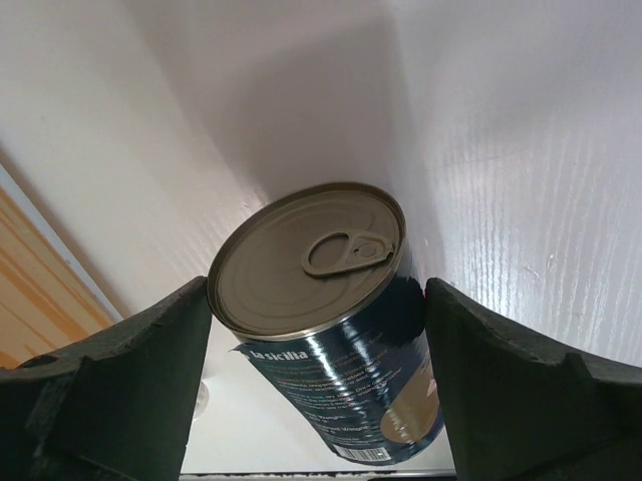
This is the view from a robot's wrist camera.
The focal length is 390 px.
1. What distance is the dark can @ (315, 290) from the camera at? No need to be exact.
12 centimetres
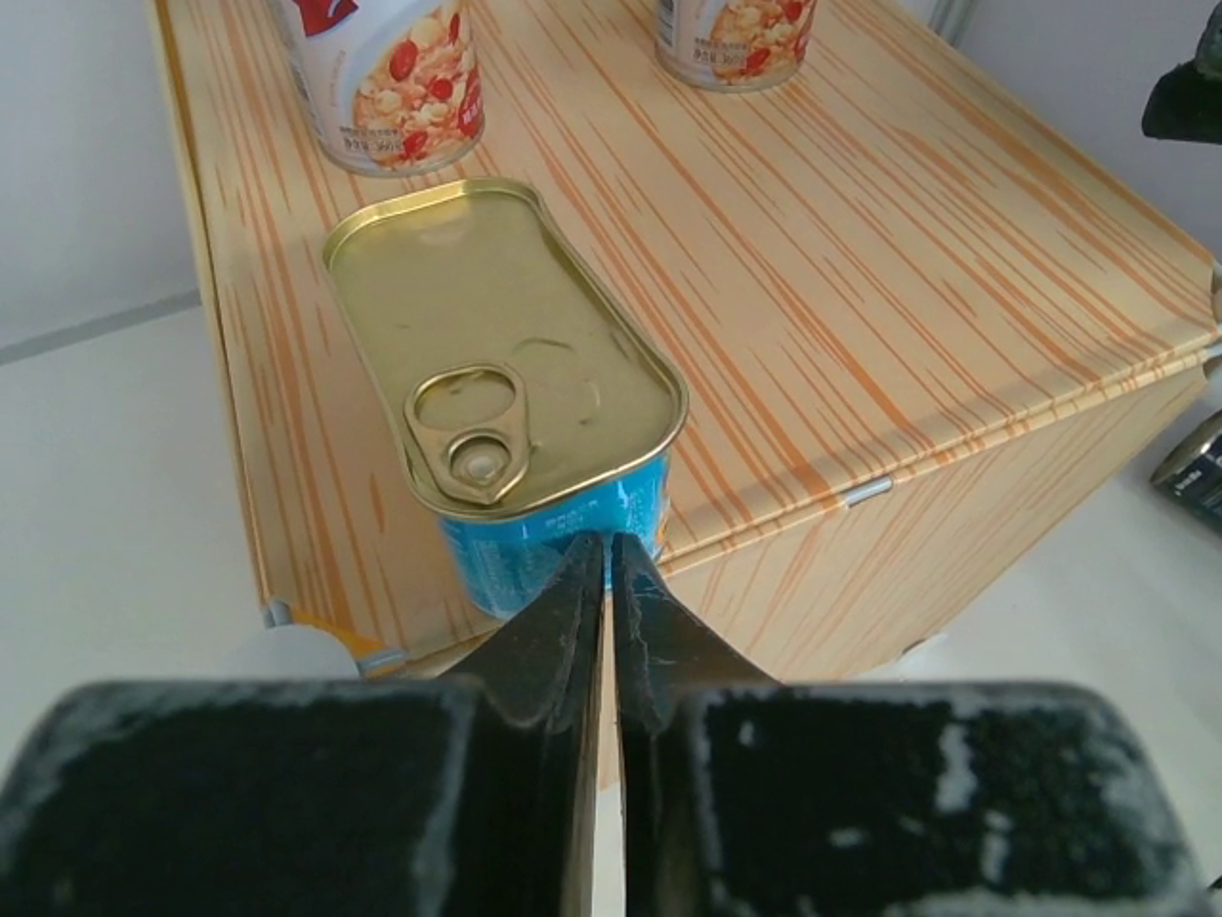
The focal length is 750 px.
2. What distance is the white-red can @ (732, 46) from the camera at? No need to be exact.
28 centimetres
